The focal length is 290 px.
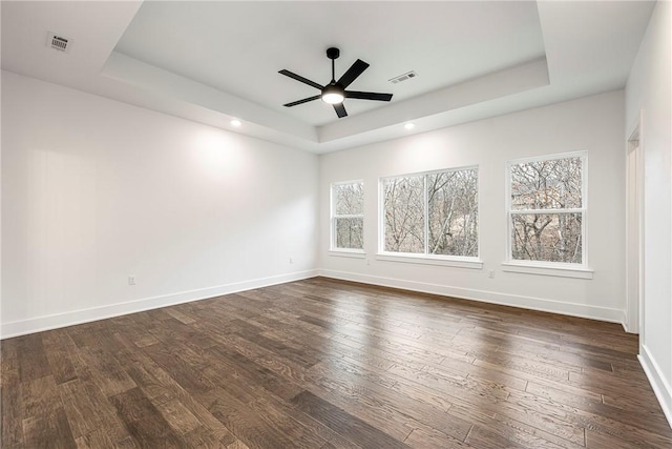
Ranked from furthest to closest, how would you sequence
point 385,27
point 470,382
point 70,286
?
point 70,286 > point 385,27 > point 470,382

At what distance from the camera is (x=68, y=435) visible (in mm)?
1710

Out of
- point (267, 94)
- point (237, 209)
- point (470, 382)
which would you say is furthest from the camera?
point (237, 209)

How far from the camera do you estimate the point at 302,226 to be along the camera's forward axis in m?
6.51

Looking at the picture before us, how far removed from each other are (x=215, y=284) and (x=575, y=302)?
17.3 ft

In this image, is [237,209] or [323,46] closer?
[323,46]

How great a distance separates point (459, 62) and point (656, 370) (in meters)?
3.43

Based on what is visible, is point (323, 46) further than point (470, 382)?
Yes

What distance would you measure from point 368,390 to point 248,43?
3.54 metres

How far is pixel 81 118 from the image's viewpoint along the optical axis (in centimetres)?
366

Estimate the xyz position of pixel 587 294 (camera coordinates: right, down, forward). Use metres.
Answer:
(3.18, 0.89, 3.72)

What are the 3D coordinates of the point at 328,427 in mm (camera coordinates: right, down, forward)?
(-47, 1219, 1771)

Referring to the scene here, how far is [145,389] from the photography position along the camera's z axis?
218 cm

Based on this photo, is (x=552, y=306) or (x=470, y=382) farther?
(x=552, y=306)

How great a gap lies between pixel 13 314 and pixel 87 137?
2.17 meters

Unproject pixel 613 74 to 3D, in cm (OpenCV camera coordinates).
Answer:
(300, -162, 318)

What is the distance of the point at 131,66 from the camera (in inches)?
137

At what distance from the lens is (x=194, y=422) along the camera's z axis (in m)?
1.82

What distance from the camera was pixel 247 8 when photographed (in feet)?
8.74

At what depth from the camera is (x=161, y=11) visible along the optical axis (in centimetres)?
270

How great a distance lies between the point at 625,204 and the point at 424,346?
2959mm

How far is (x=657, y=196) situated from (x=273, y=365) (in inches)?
126

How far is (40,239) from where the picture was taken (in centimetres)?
337
